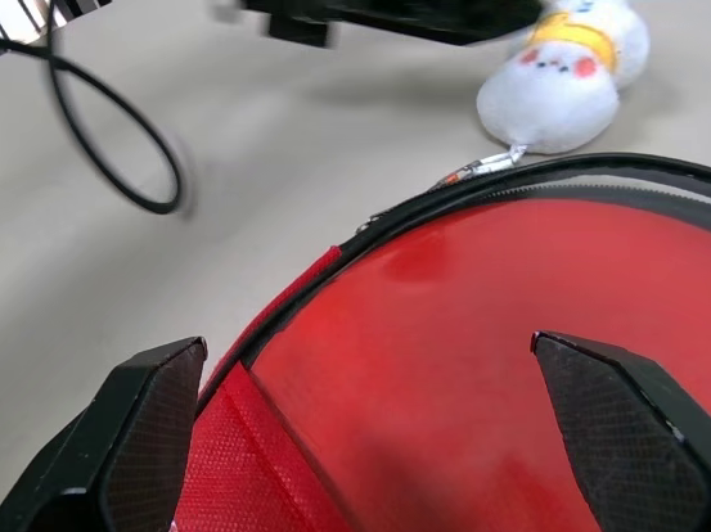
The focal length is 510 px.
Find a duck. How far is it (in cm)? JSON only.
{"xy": [567, 84], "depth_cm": 19.8}
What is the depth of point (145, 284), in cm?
23.5
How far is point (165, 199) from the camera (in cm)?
26.5
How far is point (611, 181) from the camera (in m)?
0.19
